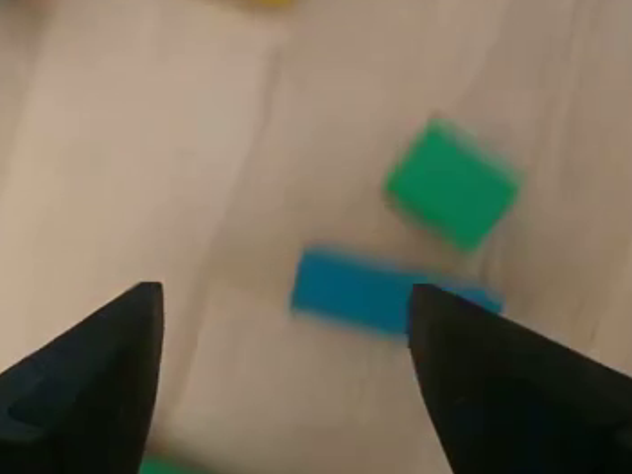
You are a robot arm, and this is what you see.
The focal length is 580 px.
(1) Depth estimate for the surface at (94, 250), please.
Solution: Somewhere near 0.219 m.
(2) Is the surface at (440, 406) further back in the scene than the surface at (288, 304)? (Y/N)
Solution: N.
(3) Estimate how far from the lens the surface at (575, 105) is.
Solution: Roughly 0.225 m from the viewpoint.
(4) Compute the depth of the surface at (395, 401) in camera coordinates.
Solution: 0.229 m or so.
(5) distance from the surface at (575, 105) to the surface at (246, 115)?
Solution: Roughly 0.120 m.
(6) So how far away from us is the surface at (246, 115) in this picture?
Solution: Its depth is about 0.219 m.
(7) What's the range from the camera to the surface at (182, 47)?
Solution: Around 0.215 m.
